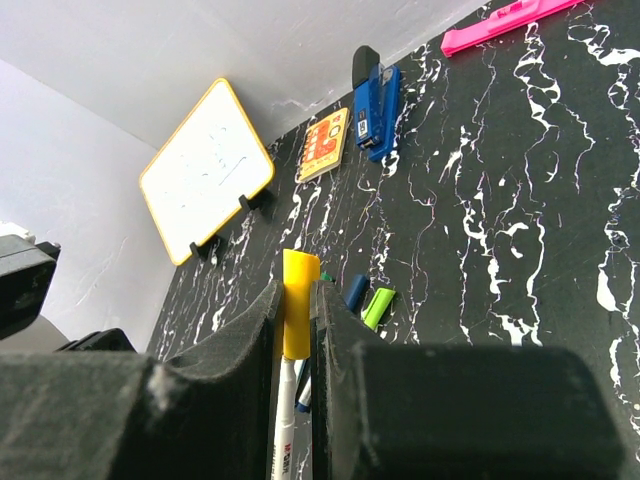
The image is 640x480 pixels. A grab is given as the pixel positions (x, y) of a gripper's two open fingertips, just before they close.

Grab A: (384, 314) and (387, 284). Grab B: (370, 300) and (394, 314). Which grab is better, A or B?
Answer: B

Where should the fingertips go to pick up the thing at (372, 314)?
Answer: [[369, 298], [395, 318]]

